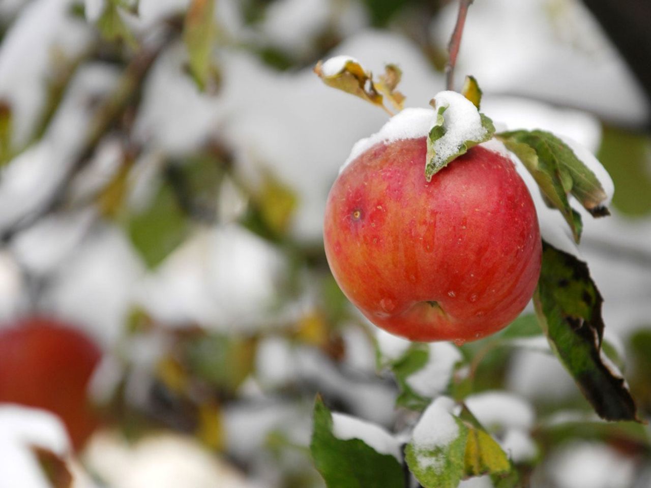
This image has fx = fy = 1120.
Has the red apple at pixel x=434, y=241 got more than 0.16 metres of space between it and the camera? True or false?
True.
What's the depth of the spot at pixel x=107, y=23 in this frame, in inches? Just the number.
17.6
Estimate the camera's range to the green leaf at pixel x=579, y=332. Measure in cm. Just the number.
39.4
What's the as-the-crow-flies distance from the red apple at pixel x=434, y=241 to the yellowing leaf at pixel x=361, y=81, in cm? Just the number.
6.8
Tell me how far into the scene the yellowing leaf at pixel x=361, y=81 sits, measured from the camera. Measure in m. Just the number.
0.393
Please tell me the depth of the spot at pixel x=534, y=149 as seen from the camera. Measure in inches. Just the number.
14.9
